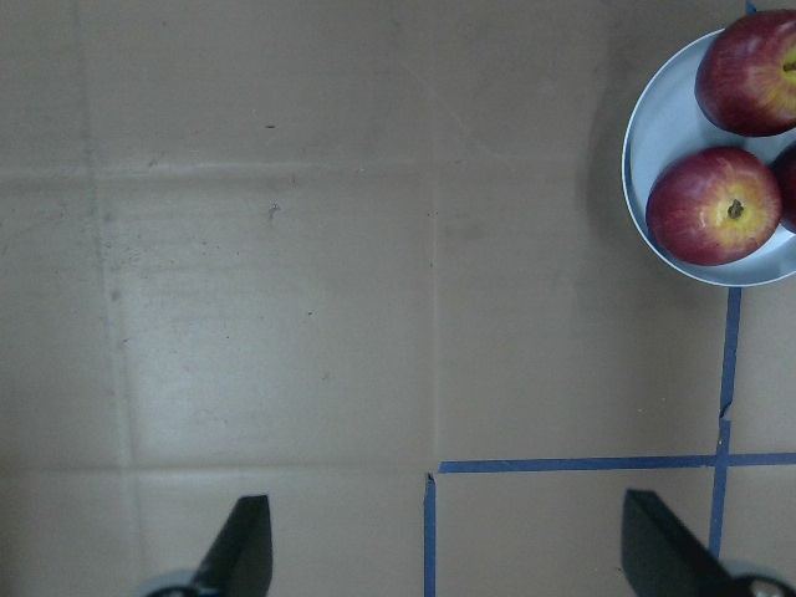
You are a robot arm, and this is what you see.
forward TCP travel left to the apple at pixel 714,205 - 21.8 cm.
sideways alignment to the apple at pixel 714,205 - 18.5 cm right.
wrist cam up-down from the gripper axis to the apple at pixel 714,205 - 9.6 cm up.
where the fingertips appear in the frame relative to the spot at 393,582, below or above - Above.
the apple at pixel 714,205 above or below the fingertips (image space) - Above.
